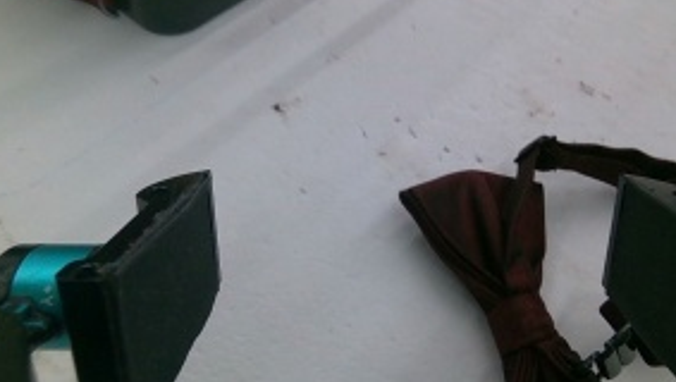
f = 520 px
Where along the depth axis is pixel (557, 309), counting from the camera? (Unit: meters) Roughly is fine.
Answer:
0.18 meters
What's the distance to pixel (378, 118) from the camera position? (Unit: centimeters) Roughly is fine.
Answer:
23 centimeters
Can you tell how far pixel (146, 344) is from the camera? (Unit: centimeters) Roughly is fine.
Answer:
7 centimeters
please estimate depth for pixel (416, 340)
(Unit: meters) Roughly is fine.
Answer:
0.17 meters
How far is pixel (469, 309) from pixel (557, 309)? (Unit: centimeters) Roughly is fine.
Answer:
3 centimeters
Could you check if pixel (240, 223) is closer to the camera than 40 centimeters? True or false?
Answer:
True
